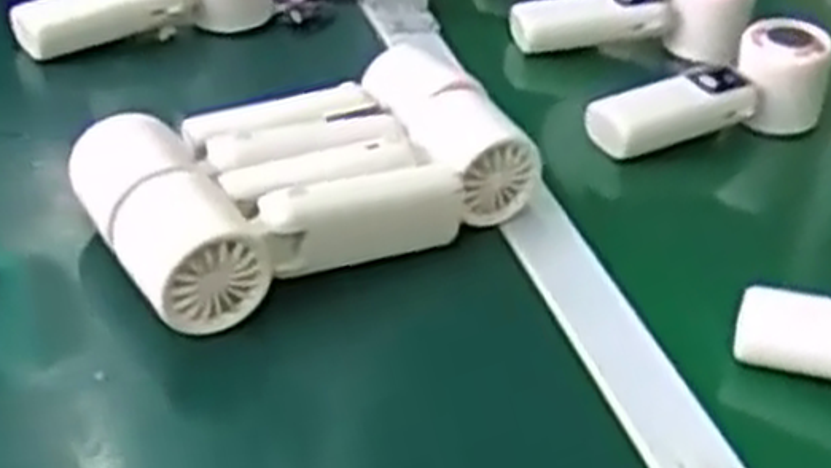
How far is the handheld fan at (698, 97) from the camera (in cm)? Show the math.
Edges: (587, 105), (830, 70)
Actual span ≈ 15.4 cm
Span in the image = √((830 − 587)² + (105 − 70)²) = 246 px
Focal length ≈ 1270 px
Distance from the camera = focal length × actual span ÷ span in the image = 1270 × 15.4 ÷ 246 = 79.5 cm
